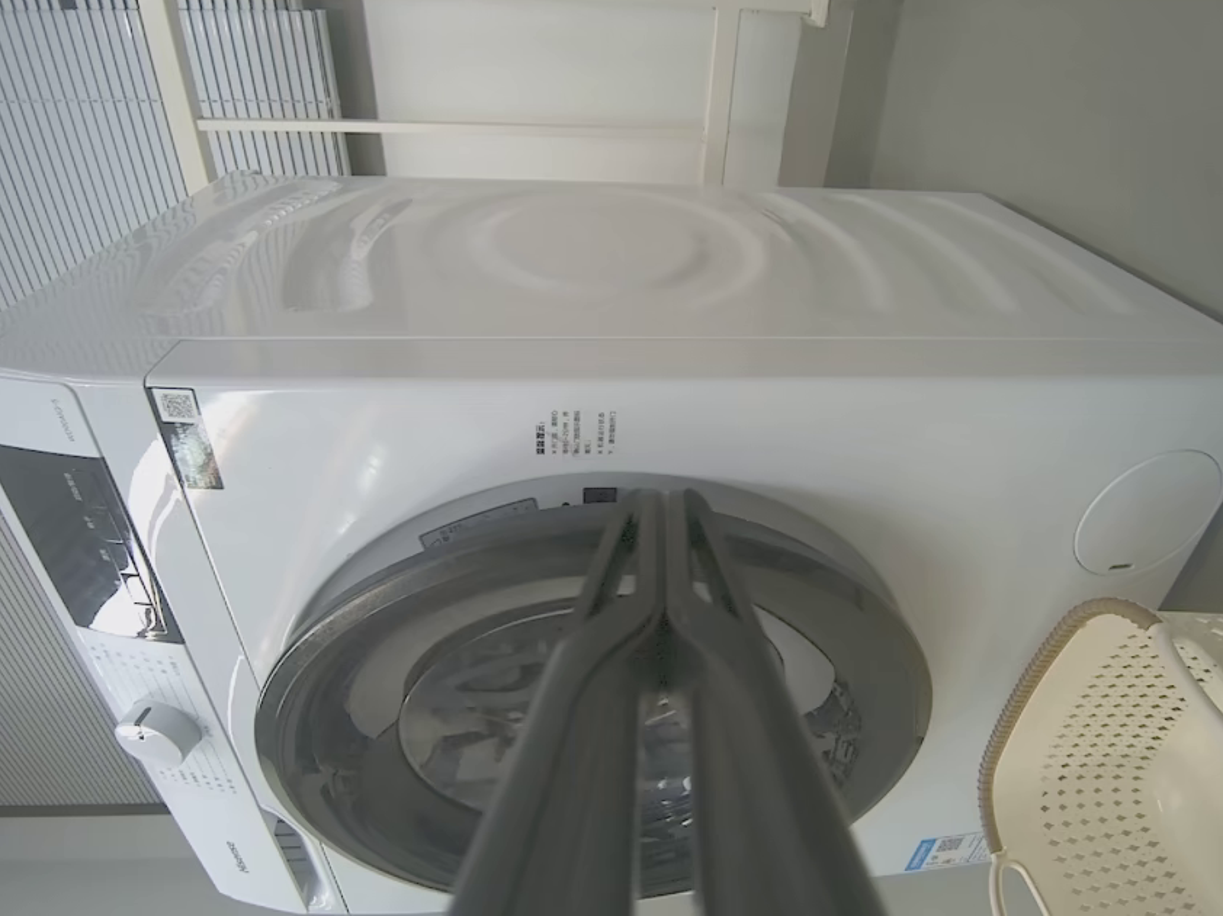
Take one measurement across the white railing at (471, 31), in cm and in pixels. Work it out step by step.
Actual span ~ 87.6 cm
Edge pixels: (145, 31), (738, 31)
Apparent span = 738 - 145 = 593 px
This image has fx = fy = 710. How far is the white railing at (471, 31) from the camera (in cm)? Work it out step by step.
Depth = focal length * actual span / apparent span = 710 * 87.6 / 593 = 104.9 cm
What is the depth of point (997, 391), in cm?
42.6
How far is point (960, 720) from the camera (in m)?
0.57
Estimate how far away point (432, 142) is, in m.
1.25
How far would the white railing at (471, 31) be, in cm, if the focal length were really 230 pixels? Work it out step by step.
Depth = focal length * actual span / apparent span = 230 * 87.6 / 593 = 34.0 cm
